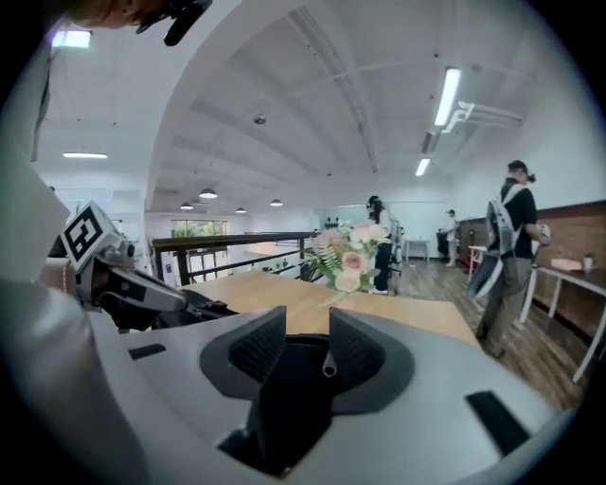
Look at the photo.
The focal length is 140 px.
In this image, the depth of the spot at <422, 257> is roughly 4227 mm.
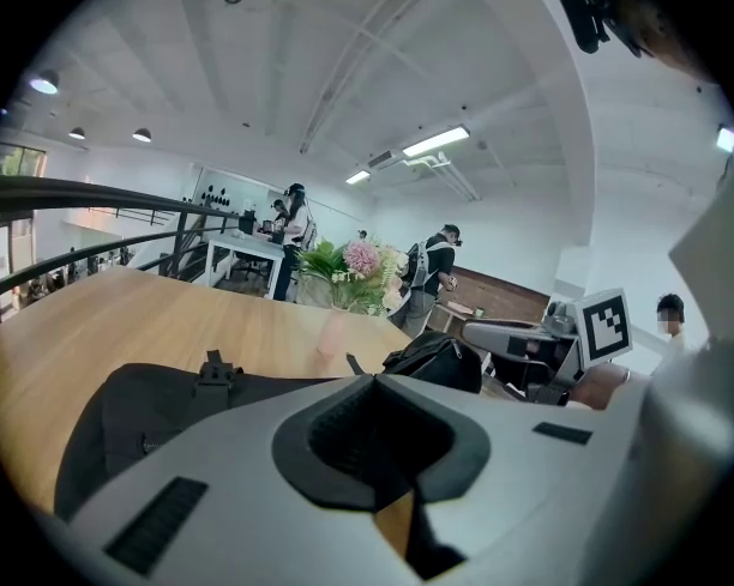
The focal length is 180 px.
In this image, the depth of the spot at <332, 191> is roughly 5162 mm.
